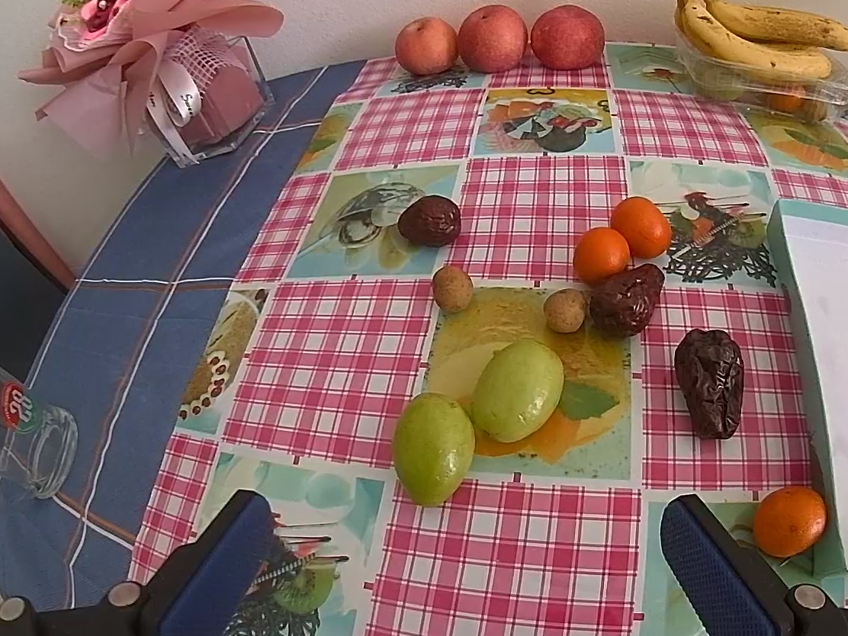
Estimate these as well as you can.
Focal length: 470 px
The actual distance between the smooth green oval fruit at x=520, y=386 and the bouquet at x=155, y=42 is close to 0.39 m.
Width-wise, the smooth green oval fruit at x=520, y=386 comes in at 0.04 m.
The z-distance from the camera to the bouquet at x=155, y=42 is 0.26 m.
